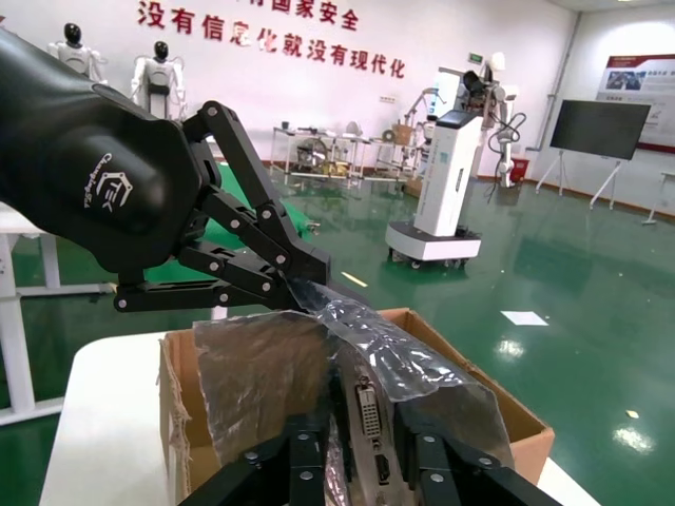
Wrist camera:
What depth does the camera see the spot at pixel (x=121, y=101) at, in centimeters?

19.0

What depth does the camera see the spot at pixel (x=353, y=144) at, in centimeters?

640.1

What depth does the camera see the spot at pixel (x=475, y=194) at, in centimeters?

701.7

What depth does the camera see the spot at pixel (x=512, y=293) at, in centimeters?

304.8

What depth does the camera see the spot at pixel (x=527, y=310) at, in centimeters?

281.4

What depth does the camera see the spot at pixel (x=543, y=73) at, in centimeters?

752.4

